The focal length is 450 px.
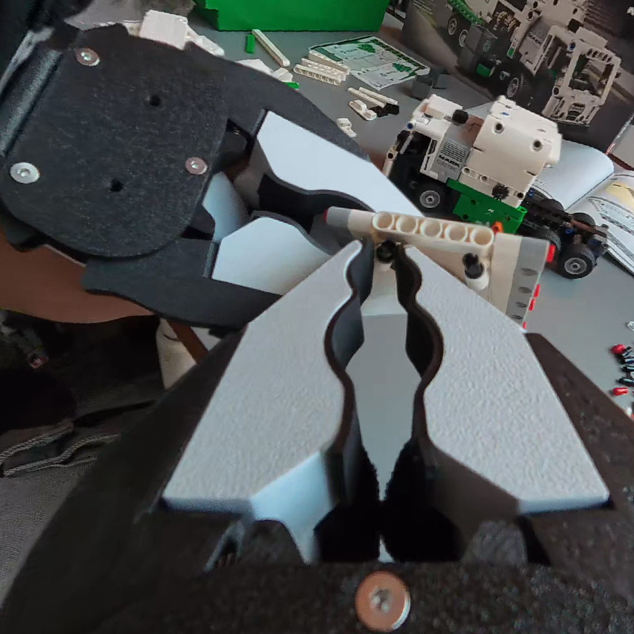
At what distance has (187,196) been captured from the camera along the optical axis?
0.14m

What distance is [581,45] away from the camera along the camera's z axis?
1.539 ft

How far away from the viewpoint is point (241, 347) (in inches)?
3.79

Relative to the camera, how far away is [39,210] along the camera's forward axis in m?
0.13

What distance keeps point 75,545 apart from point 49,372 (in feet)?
3.74

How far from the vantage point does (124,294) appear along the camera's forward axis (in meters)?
0.14

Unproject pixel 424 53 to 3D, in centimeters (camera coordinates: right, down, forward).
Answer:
(16.5, -39.6, 62.5)

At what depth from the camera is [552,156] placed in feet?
1.01

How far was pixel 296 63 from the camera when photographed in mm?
532

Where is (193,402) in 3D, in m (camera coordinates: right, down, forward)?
(-0.020, 0.015, 0.085)

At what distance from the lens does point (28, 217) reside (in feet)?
0.42

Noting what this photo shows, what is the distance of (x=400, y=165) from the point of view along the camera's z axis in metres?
0.37

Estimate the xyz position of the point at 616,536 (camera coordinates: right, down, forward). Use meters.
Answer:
(0.040, 0.029, 0.055)

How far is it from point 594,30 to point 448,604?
0.63m
